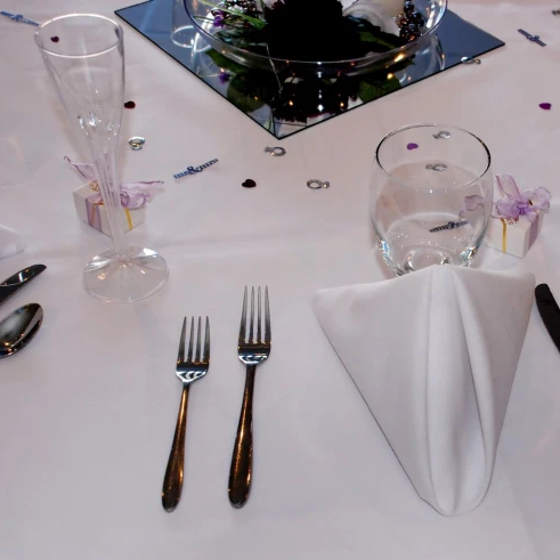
**Whats the length of the champagne flute at [100, 126]
[A] 11 cm
[B] 22 cm**
[B] 22 cm

**From the camera, how far is the champagne flute at [100, 126]?
[A] 82 cm
[B] 56 cm
[C] 38 cm
[D] 119 cm**
[A] 82 cm

